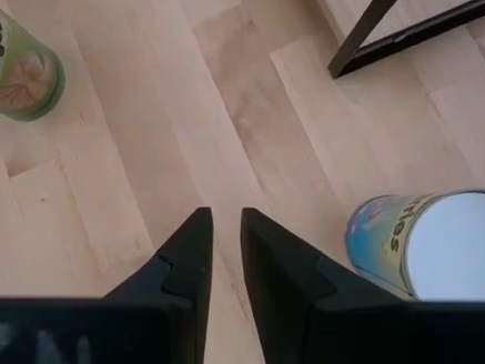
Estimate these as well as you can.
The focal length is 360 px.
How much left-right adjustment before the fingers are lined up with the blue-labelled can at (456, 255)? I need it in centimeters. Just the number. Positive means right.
10.8
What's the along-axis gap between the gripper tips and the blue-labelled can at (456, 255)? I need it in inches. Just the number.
1.6
